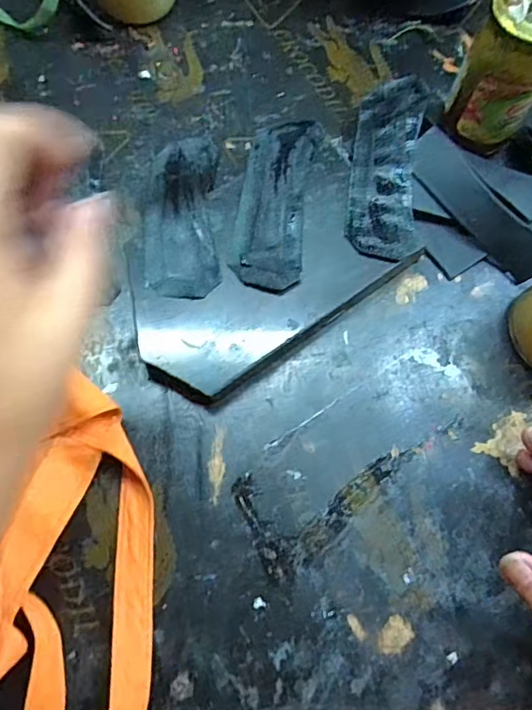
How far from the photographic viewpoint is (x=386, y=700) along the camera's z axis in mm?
306

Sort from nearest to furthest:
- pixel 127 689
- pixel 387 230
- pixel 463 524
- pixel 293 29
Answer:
pixel 127 689, pixel 463 524, pixel 387 230, pixel 293 29

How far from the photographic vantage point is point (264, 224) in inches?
15.24

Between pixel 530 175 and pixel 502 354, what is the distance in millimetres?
143

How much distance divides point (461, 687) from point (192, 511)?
0.19 meters

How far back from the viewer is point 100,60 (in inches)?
18.45

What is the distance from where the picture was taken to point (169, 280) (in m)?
0.37

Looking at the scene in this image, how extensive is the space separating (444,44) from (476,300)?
0.26 meters

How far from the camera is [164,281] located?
369 mm

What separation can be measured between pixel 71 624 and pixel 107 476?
8.7 centimetres

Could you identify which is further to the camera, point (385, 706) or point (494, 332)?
point (494, 332)

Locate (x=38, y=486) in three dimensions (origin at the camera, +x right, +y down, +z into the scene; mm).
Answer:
(-140, 81, 327)

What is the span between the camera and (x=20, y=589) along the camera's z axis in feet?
0.97

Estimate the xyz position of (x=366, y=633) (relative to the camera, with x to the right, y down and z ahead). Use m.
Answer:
(0.060, 0.166, 0.317)

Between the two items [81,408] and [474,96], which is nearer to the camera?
[81,408]

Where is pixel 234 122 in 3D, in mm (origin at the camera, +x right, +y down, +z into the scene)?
(-27, -197, 450)

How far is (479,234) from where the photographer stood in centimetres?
40.3

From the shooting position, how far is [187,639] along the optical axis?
31.6 centimetres

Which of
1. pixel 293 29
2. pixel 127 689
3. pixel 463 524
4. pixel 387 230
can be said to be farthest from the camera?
pixel 293 29

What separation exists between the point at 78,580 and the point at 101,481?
0.06 metres

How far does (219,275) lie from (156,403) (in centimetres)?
10.0

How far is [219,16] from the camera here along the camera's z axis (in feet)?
1.61

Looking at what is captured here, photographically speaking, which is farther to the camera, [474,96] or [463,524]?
[474,96]
